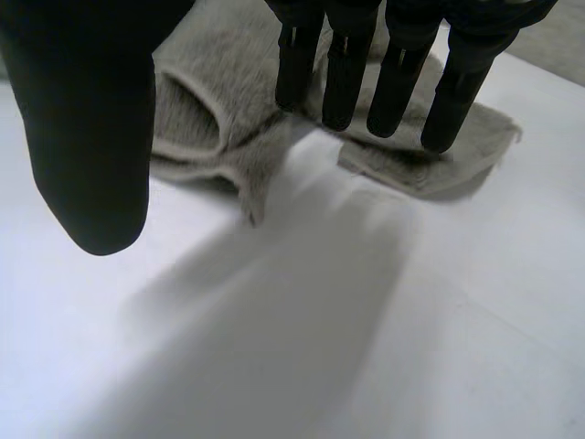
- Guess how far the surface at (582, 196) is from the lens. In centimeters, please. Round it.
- About 29 centimeters.
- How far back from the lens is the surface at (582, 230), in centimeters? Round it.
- About 25 centimeters.
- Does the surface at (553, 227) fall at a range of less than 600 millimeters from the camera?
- Yes.
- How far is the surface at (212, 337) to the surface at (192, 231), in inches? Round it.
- About 2 inches.
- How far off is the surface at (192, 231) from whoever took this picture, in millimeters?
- About 190 millimeters.
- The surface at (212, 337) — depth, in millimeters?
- About 156 millimeters.
